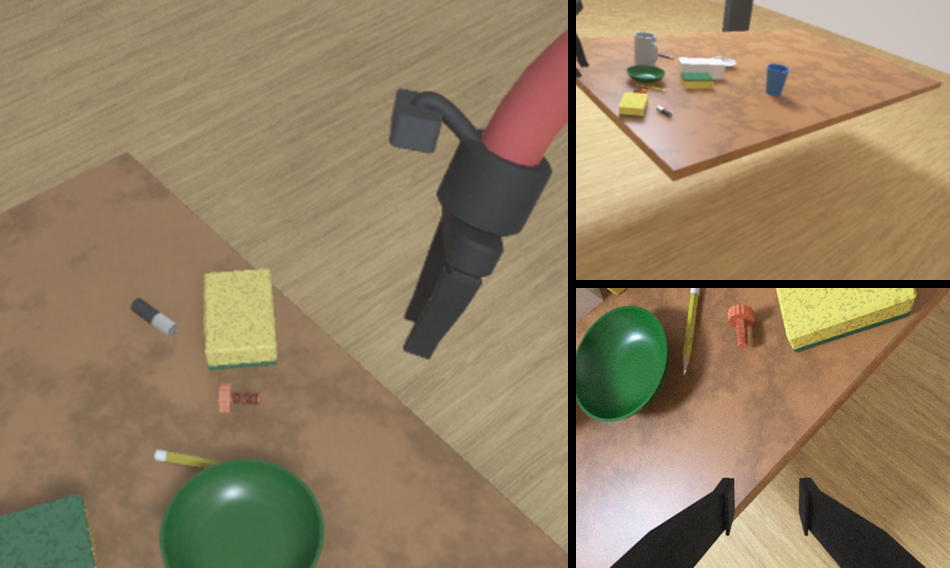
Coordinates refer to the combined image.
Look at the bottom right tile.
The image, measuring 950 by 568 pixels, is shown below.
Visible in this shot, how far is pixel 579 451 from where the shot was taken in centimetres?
29.9

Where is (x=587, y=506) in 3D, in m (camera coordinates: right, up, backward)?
(-0.187, -0.084, -0.284)

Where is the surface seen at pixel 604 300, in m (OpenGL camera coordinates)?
(-0.191, 0.154, -0.322)

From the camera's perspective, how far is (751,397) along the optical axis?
9.54 inches

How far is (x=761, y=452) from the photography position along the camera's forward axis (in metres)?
0.232

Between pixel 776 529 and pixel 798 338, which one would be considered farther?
pixel 776 529

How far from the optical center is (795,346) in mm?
223

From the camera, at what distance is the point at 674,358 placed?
27.6cm

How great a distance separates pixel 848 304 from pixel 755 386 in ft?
0.328

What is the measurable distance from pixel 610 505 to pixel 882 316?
30.6 centimetres

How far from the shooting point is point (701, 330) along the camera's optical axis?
0.887 feet

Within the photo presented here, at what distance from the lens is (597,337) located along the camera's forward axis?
0.940 ft

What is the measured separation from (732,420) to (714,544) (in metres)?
0.795

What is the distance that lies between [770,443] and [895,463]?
26.36 inches

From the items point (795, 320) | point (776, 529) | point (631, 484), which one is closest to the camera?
point (795, 320)

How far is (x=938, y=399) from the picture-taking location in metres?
0.764

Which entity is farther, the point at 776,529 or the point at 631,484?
the point at 776,529

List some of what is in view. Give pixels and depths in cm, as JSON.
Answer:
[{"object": "bolt", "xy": [741, 322], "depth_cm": 23.8}, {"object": "pencil", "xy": [690, 327], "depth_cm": 26.6}, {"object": "bowl", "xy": [621, 364], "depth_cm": 29.3}, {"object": "sponge", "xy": [839, 312], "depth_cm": 19.9}]
